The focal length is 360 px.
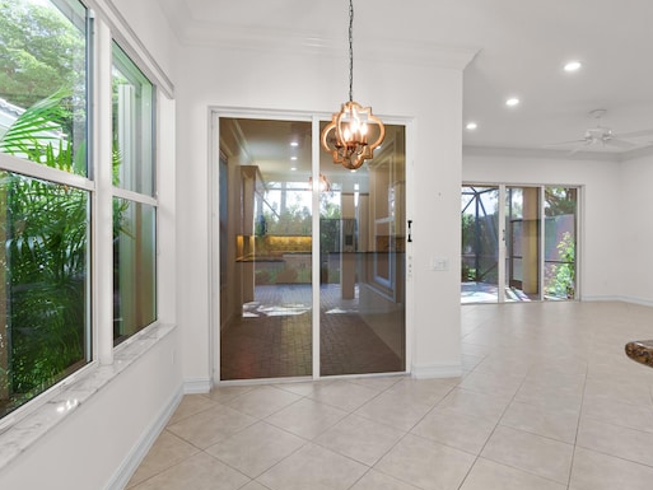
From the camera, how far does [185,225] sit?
3.05 m

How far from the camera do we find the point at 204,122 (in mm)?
3048

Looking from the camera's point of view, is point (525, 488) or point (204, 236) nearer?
point (525, 488)

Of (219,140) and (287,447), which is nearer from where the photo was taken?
(287,447)

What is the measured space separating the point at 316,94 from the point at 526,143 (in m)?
4.98

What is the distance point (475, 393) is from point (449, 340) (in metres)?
0.50

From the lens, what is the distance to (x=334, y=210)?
129 inches

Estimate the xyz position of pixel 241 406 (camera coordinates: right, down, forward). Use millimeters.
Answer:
(-628, 1211, 2802)

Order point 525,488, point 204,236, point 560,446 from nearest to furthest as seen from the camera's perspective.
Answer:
point 525,488 → point 560,446 → point 204,236

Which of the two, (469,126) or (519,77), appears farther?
(469,126)

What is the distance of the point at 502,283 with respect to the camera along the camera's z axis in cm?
692

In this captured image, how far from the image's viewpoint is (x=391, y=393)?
9.68 ft

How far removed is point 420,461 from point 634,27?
12.0 feet

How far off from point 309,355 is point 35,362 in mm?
2066

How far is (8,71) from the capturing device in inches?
56.2

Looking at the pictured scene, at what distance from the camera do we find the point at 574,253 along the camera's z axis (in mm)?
7017

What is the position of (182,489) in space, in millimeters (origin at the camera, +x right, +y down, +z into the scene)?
(-716, 1230, 1913)

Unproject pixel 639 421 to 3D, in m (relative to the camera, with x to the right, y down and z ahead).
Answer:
(2.17, 1.23, 2.38)

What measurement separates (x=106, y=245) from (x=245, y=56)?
1.97 metres

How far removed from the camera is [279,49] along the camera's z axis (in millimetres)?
3073

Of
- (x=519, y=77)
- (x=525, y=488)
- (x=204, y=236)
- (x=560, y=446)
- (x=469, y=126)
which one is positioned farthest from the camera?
(x=469, y=126)

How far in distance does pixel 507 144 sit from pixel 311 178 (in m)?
4.99

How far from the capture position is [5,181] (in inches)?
54.5
